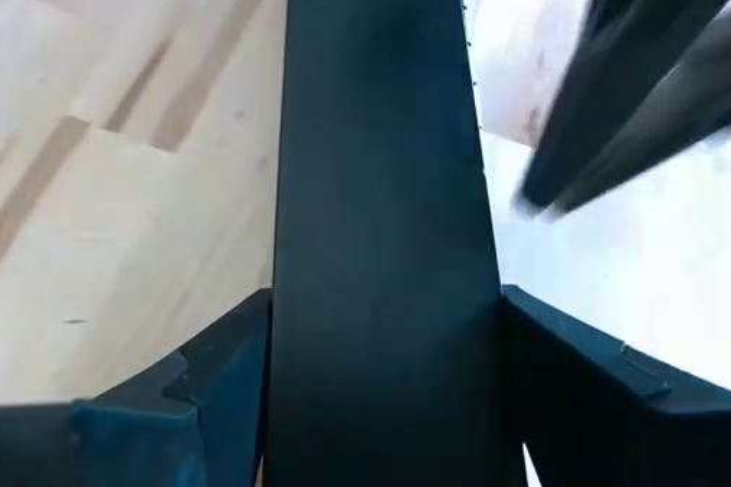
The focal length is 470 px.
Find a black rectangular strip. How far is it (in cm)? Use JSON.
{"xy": [386, 409], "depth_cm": 8.7}
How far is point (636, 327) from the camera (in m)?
0.155
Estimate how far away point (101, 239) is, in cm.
14.5
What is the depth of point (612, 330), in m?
0.153
